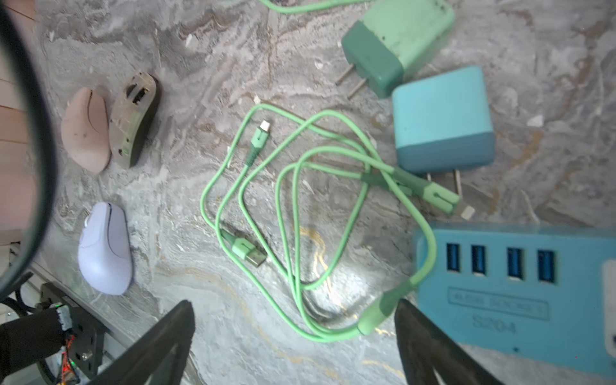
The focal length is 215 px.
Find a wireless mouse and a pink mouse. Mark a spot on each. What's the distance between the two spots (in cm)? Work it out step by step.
Wireless mouse: at (133, 119), depth ~ 24.5 cm
Pink mouse: at (86, 129), depth ~ 28.0 cm
Offset across the image ~ 8.9 cm
Depth offset = 28.0 - 24.5 = 3.5 cm
Distance = sqrt(offset across the image**2 + depth offset**2) = sqrt(8.9**2 + 3.5**2) = 9.6 cm
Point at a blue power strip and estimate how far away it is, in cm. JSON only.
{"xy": [516, 286], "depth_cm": 9.5}
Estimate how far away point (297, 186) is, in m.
0.173
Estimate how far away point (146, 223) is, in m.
0.264
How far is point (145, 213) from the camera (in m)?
0.266
